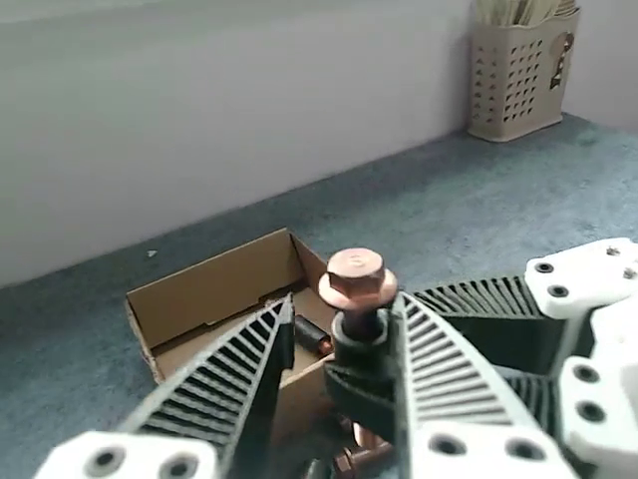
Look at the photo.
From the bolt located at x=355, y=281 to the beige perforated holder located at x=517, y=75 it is 0.61 m.
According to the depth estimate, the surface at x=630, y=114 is 0.93 m from the camera.
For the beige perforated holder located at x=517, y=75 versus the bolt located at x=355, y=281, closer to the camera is the bolt.
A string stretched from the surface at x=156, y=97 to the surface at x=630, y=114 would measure 0.94 m.
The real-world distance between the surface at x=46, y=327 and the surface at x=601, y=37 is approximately 0.92 m.
